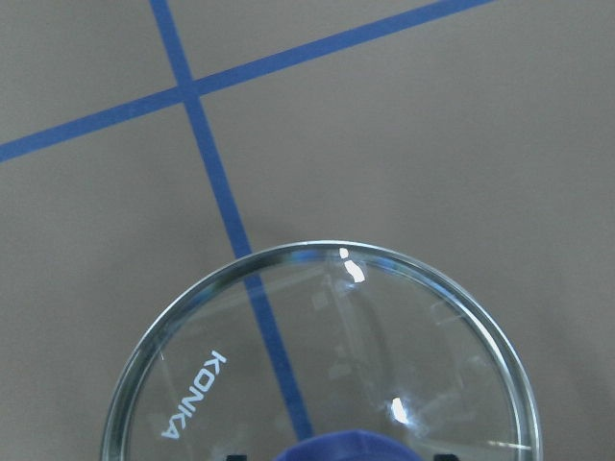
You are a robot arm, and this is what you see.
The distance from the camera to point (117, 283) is 0.256 m.
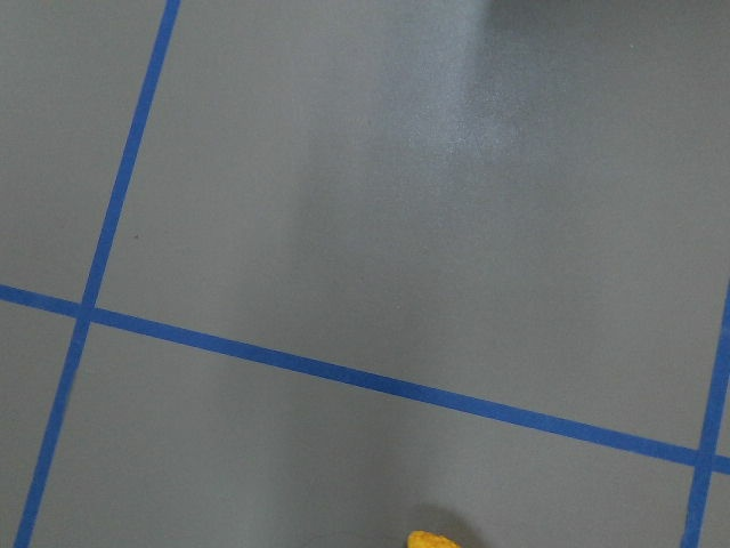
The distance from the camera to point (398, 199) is 0.341 m.
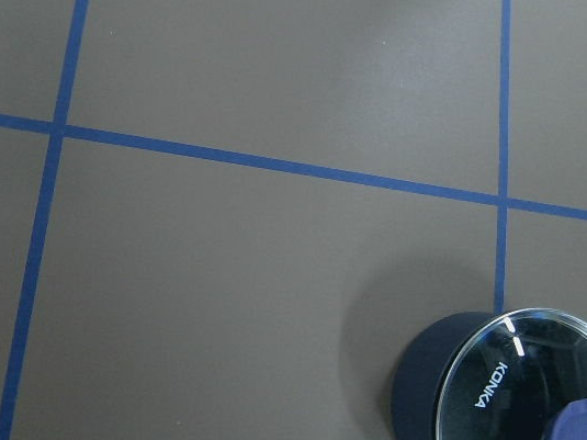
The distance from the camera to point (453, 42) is 0.500 m.
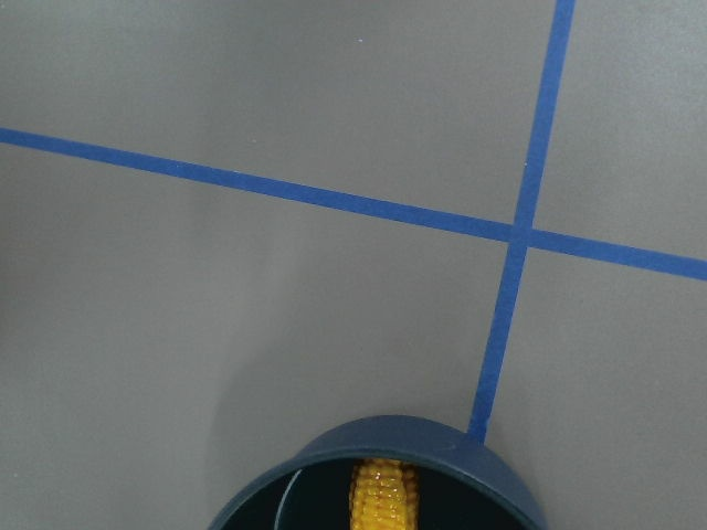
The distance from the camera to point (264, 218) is 0.308 m.
